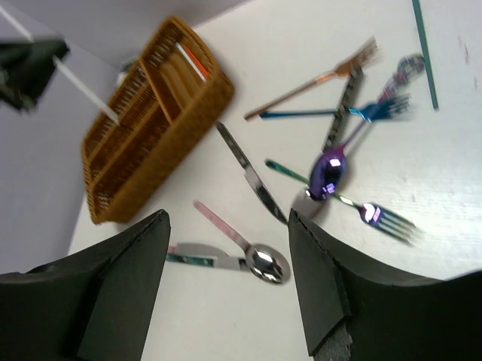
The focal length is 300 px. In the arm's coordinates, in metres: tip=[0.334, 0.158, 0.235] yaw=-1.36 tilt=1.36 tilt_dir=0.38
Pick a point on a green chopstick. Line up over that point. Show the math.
Green chopstick: at (420, 19)
Going straight down, the gripper lands at: (366, 266)
Error right in the picture: about 0.110 m
Error up in the picture: about 0.270 m
Picture right, in the arm's axes = (cos(yaw), sin(yaw)) = (cos(-1.36), sin(-1.36)) = (0.209, -0.978)
Picture up, in the arm's axes = (-sin(yaw), cos(yaw)) = (0.978, 0.209)
Move = error right * picture right + error up * picture up = 0.110 * (0.209, -0.978) + 0.270 * (0.978, 0.209) = (0.287, -0.051) m
New position = tip + move = (0.334, 0.158) + (0.287, -0.051) = (0.621, 0.107) m
Distance to move = sqrt(0.287^2 + (-0.051)^2) = 0.291 m
Lined up to begin with (within 0.02 m)? 0.291 >= 0.02, so no
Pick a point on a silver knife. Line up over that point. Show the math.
Silver knife: at (251, 177)
Going straight down, the gripper lands at: (366, 266)
Error right in the picture: about -0.140 m
Error up in the picture: about 0.139 m
Picture right, in the arm's axes = (cos(yaw), sin(yaw)) = (cos(-1.36), sin(-1.36)) = (0.209, -0.978)
Picture up, in the arm's axes = (-sin(yaw), cos(yaw)) = (0.978, 0.209)
Move = error right * picture right + error up * picture up = -0.140 * (0.209, -0.978) + 0.139 * (0.978, 0.209) = (0.107, 0.166) m
New position = tip + move = (0.334, 0.158) + (0.107, 0.166) = (0.441, 0.324) m
Distance to move = sqrt(0.107^2 + 0.166^2) = 0.197 m
Lined up to begin with (within 0.02 m)? 0.197 >= 0.02, so no
